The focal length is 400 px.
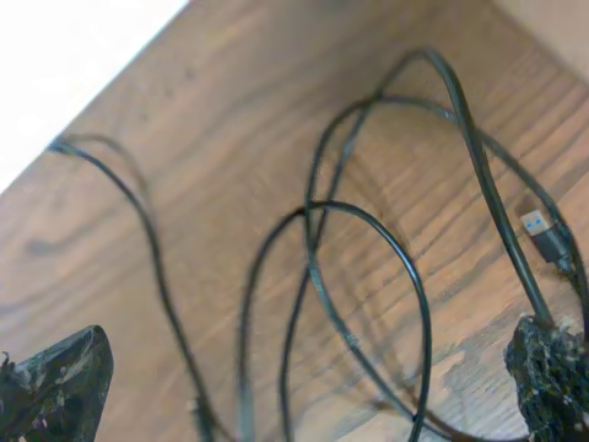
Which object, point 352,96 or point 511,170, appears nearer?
point 511,170

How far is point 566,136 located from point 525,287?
9.1cm

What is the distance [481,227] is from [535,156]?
5.2 cm

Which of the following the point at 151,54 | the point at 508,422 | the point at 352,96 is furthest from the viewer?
the point at 151,54

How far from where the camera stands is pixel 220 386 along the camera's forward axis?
278 mm

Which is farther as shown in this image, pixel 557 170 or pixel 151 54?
pixel 151 54

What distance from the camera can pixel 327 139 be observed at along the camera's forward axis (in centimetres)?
27.4

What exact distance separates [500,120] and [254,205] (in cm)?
16.8

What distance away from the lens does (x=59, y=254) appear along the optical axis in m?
0.336

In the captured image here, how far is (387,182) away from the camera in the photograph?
258mm

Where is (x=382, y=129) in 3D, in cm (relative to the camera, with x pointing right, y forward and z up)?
(5.8, 26.2, 6.0)

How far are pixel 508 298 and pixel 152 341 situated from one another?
0.804 ft

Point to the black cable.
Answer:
[480, 166]

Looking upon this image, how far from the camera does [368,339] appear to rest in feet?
0.822

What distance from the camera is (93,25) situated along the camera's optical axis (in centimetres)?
30.0

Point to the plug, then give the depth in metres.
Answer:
[544, 233], 0.222 metres

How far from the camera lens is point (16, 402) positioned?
2.62 inches

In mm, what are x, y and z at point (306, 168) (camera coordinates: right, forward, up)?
(8, 276, 36)

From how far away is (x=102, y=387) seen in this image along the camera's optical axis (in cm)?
9.2
